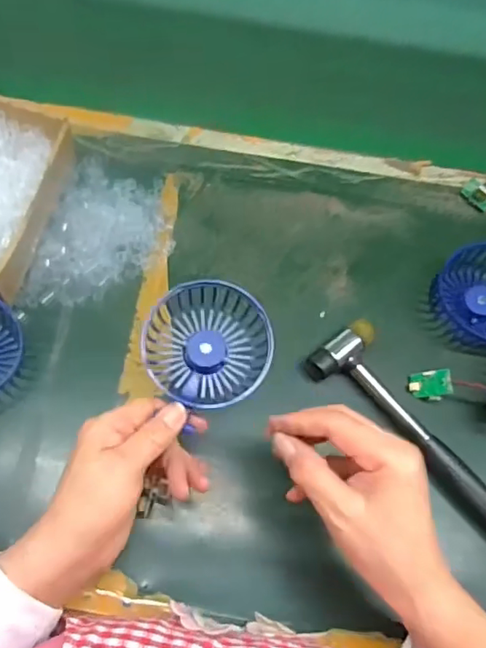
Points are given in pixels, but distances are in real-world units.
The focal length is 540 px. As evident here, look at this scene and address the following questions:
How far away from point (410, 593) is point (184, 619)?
13.3 centimetres

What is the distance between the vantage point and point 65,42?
783mm

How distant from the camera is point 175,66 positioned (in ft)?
2.762

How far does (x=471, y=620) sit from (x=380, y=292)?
0.295 m

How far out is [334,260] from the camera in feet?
1.681

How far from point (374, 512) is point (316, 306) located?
8.45 inches

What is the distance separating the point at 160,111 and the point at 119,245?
487 mm

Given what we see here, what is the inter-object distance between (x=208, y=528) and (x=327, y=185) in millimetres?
329

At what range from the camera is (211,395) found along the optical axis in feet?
1.266

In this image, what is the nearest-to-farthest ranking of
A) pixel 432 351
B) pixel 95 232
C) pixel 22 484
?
pixel 22 484 → pixel 95 232 → pixel 432 351

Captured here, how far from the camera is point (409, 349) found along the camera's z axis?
510 mm

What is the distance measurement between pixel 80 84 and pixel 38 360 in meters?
0.563

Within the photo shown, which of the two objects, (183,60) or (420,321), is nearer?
(420,321)

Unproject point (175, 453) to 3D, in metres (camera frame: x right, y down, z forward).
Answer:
(-0.046, 0.087, 0.344)

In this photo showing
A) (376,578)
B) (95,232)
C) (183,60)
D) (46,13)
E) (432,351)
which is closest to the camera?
(376,578)

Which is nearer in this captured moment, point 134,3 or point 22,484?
point 22,484

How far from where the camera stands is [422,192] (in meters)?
0.547

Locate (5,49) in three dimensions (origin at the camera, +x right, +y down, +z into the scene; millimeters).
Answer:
(-336, -377, 754)

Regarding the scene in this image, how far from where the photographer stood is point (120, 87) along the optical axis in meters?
0.841

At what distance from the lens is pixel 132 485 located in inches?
12.43

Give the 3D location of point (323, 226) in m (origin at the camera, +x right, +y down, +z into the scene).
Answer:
(0.068, -0.086, 0.521)

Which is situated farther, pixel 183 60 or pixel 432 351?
pixel 183 60

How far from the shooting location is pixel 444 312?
19.32 inches
